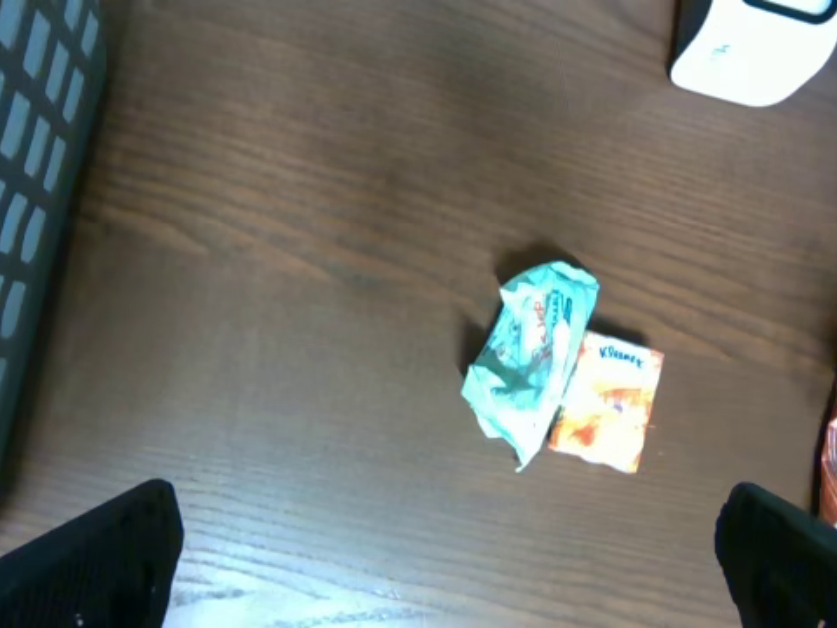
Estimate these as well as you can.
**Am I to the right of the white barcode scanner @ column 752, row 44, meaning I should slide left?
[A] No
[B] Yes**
[A] No

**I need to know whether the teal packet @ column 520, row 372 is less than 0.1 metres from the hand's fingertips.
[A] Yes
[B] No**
[B] No

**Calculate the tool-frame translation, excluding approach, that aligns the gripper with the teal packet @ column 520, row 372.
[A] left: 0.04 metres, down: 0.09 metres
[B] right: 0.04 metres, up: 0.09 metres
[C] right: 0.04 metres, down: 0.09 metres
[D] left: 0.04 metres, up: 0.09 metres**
[C] right: 0.04 metres, down: 0.09 metres

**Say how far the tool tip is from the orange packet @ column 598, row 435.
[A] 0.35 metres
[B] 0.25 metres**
[B] 0.25 metres

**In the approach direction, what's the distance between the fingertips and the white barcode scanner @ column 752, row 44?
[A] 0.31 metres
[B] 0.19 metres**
[A] 0.31 metres

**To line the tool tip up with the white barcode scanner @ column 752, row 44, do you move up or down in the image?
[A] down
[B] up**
[B] up

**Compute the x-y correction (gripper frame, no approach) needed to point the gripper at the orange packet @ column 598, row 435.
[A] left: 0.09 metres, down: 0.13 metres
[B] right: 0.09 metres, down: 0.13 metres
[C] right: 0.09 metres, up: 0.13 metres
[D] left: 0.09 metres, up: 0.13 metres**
[B] right: 0.09 metres, down: 0.13 metres

